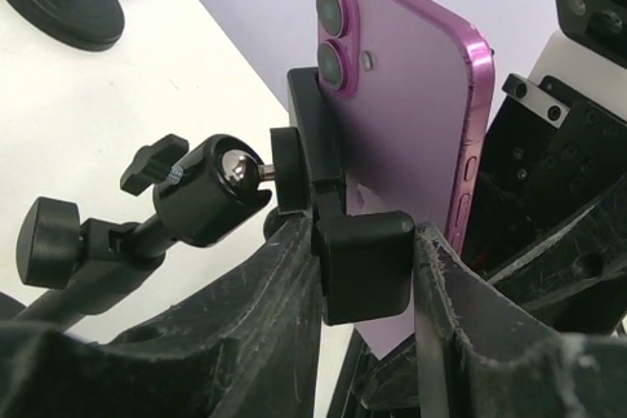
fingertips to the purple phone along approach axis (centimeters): 2.6
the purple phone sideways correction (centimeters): right: 1.0
